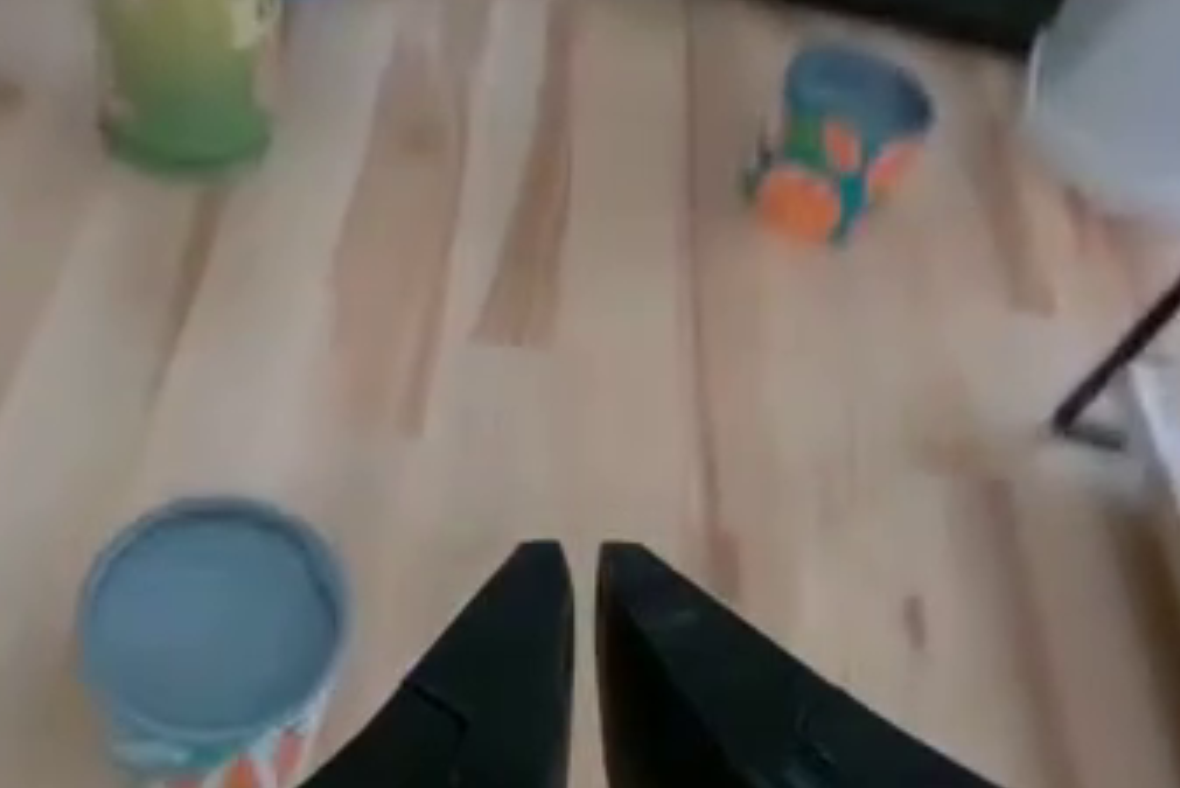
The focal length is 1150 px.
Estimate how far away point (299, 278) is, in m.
0.418
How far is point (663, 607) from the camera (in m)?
0.088
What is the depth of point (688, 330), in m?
0.441
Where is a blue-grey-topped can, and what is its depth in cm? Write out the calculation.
Pixel: (211, 614)
Edges: (82, 660), (337, 660)
Apparent size = 337 - 82 = 255 px
Actual size ~ 5.7 cm
Depth = focal length * actual size / apparent size = 1150 * 5.7 / 255 = 25.7 cm
